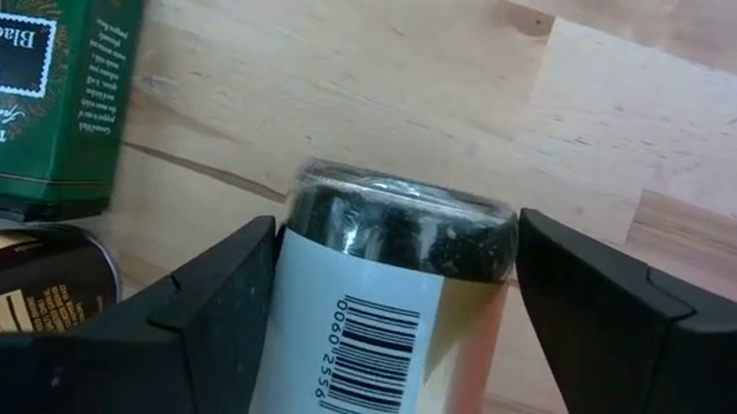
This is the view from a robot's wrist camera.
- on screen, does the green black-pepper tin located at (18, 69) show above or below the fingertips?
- above
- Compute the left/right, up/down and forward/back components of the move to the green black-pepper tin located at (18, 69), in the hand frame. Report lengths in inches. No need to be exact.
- 4 inches left, 1 inch up and 1 inch forward
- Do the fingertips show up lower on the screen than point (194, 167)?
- yes
